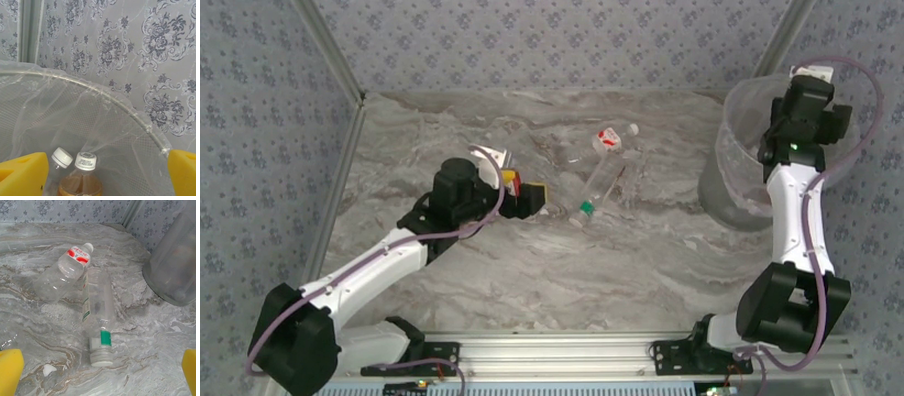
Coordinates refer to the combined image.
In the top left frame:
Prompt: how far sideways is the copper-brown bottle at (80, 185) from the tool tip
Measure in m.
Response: Left: 0.036 metres

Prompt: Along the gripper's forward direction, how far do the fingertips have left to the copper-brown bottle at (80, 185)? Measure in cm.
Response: About 8.0 centimetres

